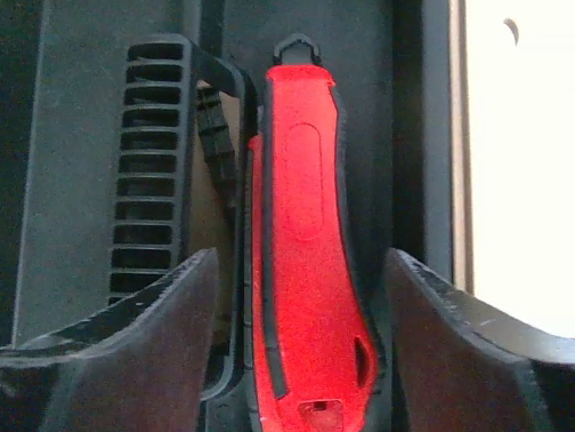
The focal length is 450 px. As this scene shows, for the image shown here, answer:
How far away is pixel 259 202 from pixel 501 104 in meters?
0.092

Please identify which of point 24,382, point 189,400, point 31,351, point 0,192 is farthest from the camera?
point 0,192

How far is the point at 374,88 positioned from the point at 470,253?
86 millimetres

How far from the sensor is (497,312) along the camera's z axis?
0.091 meters

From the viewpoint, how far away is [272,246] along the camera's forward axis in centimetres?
16.7

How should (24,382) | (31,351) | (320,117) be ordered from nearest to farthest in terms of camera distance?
(24,382) → (31,351) → (320,117)

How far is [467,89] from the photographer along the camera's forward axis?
0.455 feet

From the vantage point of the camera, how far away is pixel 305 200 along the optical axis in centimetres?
16.8

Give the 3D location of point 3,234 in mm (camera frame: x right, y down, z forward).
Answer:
(-130, 9, 209)

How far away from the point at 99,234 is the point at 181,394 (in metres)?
0.128

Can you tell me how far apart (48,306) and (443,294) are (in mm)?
184

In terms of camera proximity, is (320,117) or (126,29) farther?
(126,29)

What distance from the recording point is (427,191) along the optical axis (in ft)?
0.451

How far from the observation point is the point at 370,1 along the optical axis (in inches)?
7.48

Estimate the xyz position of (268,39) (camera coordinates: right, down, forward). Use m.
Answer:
(-0.008, -0.078, 0.196)

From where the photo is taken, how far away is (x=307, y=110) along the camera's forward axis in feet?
0.569

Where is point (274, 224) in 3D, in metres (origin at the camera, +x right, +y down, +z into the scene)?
(-0.005, 0.003, 0.168)

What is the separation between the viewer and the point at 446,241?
13.5 cm

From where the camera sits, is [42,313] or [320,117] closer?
[320,117]

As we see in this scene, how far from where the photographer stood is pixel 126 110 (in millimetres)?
156

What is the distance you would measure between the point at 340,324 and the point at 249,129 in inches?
3.43

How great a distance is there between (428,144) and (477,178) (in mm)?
18

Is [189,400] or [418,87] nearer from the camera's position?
[189,400]
